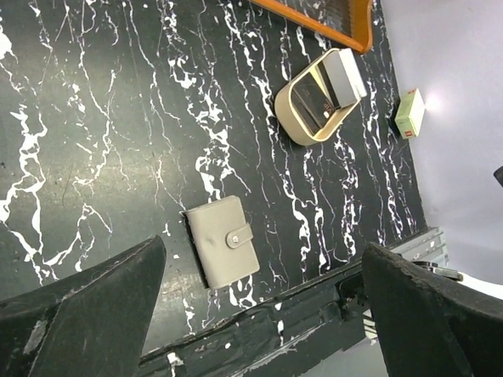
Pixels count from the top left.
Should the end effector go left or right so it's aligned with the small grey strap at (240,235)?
left
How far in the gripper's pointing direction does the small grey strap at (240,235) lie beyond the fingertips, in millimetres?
171 mm
